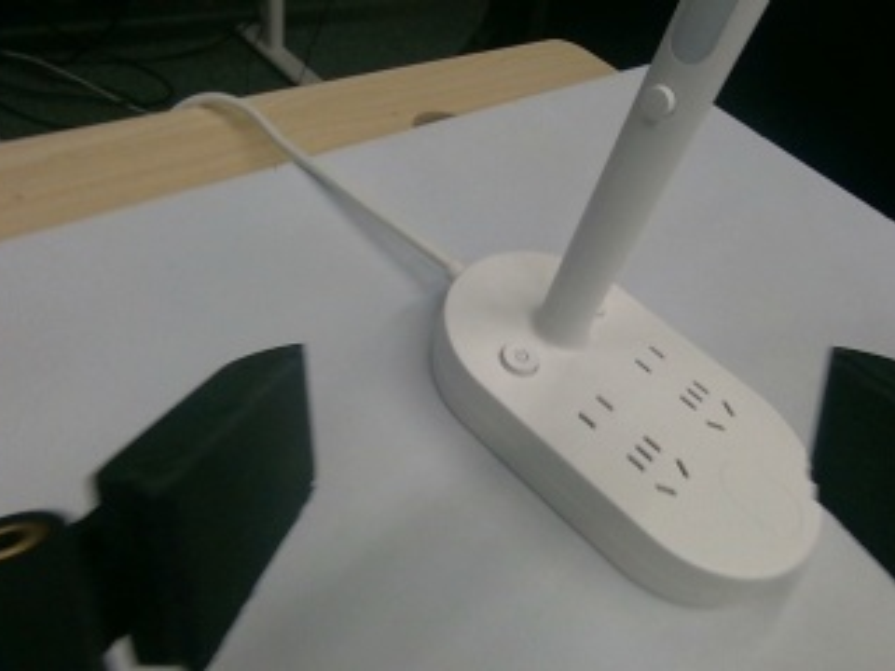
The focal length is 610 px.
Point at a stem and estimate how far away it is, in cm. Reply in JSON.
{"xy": [619, 183], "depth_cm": 20.1}
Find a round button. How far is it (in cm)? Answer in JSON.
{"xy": [521, 362], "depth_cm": 24.3}
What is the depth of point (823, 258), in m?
0.42
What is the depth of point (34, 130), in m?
1.32
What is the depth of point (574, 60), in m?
0.57
